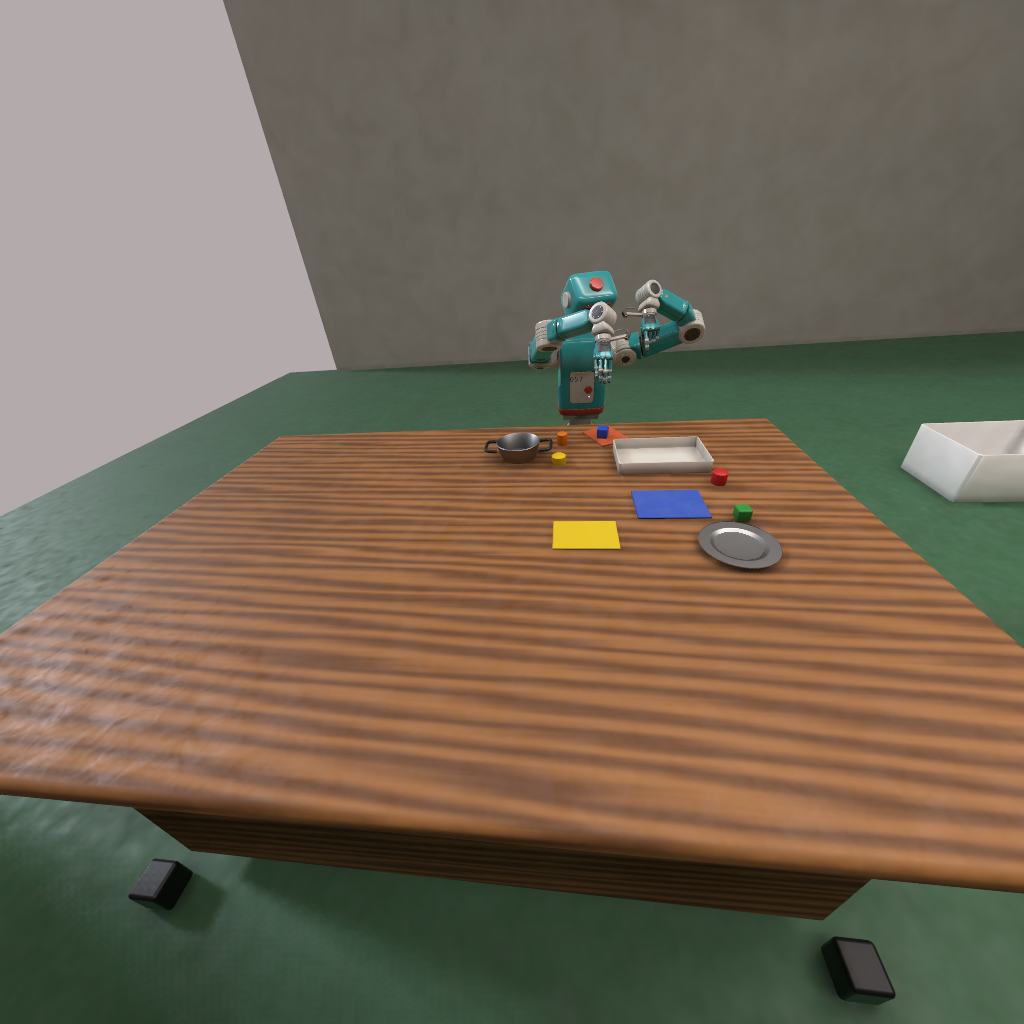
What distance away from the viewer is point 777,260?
15.234 ft

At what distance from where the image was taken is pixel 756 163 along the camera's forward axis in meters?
4.213

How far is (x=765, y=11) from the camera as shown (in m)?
3.654

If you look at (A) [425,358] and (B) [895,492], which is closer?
(B) [895,492]

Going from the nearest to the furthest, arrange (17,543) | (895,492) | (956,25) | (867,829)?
(867,829)
(895,492)
(17,543)
(956,25)

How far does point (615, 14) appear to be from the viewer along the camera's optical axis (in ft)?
12.316

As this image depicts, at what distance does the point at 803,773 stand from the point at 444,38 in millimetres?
6063

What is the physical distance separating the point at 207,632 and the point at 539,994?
1.028m

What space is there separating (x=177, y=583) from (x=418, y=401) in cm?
378.8

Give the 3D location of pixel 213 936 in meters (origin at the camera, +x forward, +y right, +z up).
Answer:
(0.996, -0.726, -1.032)

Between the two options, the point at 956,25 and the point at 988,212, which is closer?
the point at 956,25

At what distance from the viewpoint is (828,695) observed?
55.5 centimetres

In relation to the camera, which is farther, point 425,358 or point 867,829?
point 425,358

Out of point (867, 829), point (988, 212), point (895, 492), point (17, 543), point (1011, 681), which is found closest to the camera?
point (867, 829)

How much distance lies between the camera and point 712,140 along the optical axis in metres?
4.152

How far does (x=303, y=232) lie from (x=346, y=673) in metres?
6.096

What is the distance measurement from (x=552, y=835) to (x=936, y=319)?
23.194ft

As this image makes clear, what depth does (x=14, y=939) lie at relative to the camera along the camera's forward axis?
1021 millimetres

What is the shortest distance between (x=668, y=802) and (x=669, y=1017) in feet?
2.650

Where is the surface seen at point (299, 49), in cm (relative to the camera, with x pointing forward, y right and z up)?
(409.5, -212.4, 462.3)

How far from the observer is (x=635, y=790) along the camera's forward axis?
1.574 feet

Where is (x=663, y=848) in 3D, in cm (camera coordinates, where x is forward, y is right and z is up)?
(43.8, 16.2, -36.0)

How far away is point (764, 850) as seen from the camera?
16.79 inches
